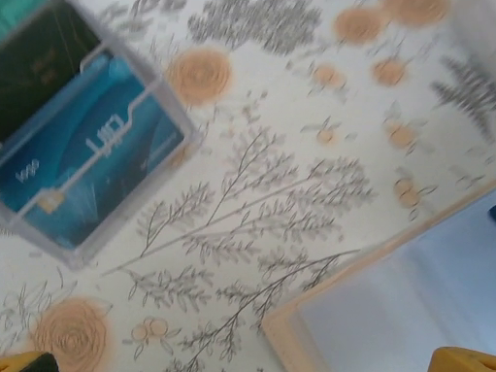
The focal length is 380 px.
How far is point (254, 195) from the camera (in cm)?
21.5
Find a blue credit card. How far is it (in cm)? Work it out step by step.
Pixel: (112, 110)
Edge pixels: (49, 119), (126, 196)
Apparent span = √((126 − 49)² + (196 − 119)²) = 109 px
True span ≈ 5.4 cm
Distance = focal length × true span ÷ apparent span = 380 × 5.4 ÷ 109 = 18.8 cm
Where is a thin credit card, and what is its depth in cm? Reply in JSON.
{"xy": [1, 90], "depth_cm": 18.1}
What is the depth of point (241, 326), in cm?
19.6
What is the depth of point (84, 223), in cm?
20.3
